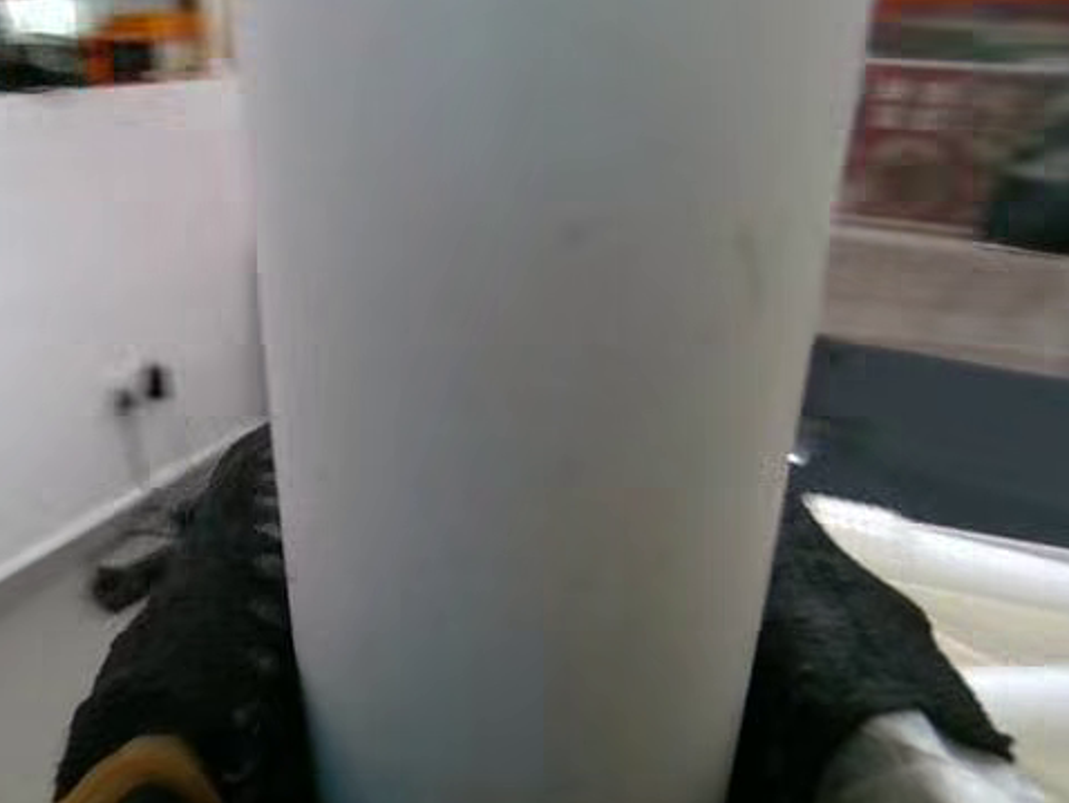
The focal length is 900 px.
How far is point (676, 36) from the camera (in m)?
0.050
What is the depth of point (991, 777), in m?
0.062
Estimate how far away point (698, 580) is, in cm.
5.6
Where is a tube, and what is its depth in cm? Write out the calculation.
Pixel: (546, 408)
Edge pixels: (271, 417), (797, 417)
Span in the image = 797 - 271 = 526 px
Real span: about 3.5 cm
Depth = focal length * real span / span in the image = 900 * 3.5 / 526 = 6.0 cm
